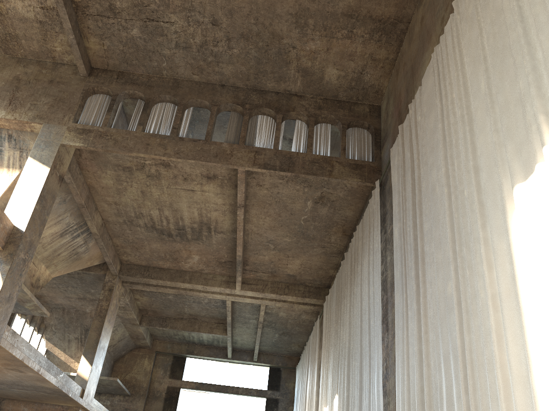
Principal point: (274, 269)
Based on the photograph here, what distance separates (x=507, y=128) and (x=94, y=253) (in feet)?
49.2

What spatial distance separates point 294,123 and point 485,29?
11.0m

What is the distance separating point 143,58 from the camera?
40.8 ft

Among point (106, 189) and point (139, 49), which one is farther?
point (106, 189)

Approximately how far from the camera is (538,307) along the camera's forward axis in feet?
13.8

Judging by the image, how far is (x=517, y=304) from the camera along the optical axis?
15.3 feet

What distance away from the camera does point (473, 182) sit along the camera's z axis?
5.88 meters

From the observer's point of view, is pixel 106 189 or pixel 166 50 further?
pixel 106 189

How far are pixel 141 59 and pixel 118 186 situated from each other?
11.7 ft

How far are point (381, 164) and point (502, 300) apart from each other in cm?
780

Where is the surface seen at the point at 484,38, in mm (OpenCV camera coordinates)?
(2794, -3063, 6255)

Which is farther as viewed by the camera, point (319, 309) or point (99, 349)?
point (319, 309)

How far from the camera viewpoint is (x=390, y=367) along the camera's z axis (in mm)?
9169

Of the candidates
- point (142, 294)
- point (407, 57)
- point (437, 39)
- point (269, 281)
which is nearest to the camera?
point (437, 39)

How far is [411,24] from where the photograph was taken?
10768 mm

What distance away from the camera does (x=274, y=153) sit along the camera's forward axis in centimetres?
1195

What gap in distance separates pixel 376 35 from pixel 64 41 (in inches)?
313

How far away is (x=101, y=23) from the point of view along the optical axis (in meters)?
11.7

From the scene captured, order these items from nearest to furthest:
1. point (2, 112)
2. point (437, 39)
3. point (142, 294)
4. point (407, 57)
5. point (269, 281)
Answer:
point (437, 39) → point (407, 57) → point (2, 112) → point (269, 281) → point (142, 294)

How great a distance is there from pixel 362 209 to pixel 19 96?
9649 millimetres

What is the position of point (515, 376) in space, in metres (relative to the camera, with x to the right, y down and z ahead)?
(2.28, 1.02, 4.45)

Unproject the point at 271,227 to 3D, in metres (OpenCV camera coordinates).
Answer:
(-0.11, -1.32, 15.02)

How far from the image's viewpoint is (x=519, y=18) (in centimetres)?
522
